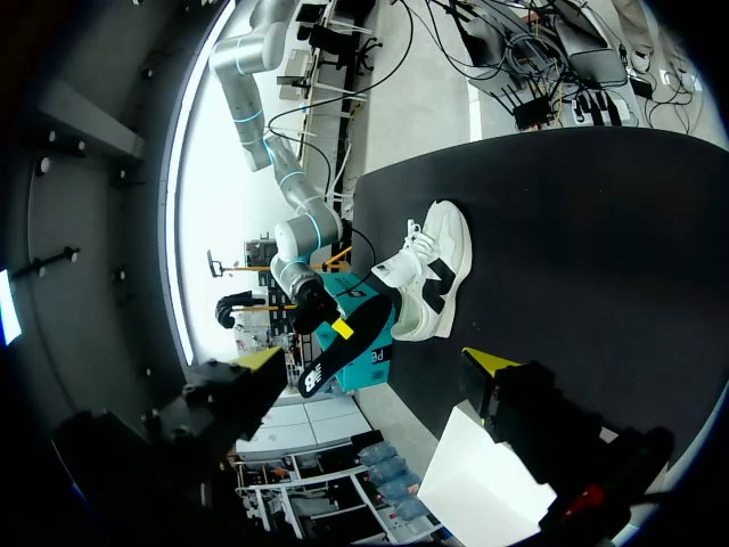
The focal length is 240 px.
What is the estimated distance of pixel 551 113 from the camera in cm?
65.1

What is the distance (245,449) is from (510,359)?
3.336 meters

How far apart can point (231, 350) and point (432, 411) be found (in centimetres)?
375.5

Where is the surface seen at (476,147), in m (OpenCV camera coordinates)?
(0.198, -0.226, 0.389)

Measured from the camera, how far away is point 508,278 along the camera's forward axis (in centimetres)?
35.2

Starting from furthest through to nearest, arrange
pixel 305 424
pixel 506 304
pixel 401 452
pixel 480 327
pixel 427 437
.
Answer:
pixel 305 424, pixel 401 452, pixel 427 437, pixel 480 327, pixel 506 304

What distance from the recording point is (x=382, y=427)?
250.4 cm

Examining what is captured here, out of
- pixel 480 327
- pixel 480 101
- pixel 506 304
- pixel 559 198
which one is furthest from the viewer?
pixel 480 101

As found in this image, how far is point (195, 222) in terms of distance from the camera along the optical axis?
8.621 ft

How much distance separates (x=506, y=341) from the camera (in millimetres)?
351

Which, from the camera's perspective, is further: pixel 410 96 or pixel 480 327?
pixel 410 96

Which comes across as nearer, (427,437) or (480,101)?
(480,101)

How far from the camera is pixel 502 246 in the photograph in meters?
0.359

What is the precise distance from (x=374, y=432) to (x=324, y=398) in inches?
41.71

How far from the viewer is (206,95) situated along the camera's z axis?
2226 millimetres

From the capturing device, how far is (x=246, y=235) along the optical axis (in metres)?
3.006

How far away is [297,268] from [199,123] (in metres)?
3.535

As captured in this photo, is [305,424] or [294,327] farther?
[305,424]

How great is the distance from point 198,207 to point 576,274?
367.9cm

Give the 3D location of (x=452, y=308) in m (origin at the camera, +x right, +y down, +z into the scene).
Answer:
(0.159, 0.085, 0.456)

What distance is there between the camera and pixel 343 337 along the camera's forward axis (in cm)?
44.4

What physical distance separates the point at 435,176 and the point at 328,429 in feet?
10.840

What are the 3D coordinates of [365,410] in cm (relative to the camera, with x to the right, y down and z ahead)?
(-11.2, 206.7, 296.1)
